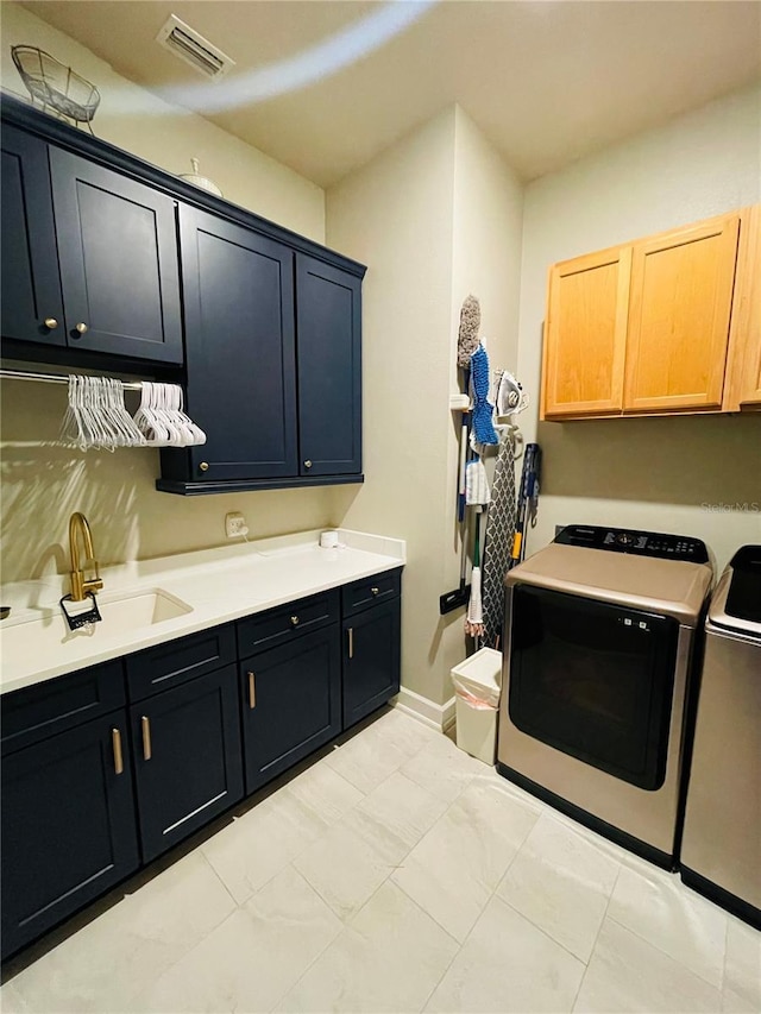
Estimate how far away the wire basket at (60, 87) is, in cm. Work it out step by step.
Endpoints: (10, 53), (98, 109)
Actual size ≈ 33.8 cm
Apparent size = sqrt((98 - 10)^2 + (109 - 53)^2) = 104 px
Focal length ≈ 410 px
Distance = focal length * actual size / apparent size = 410 * 33.8 / 104 = 133.2 cm
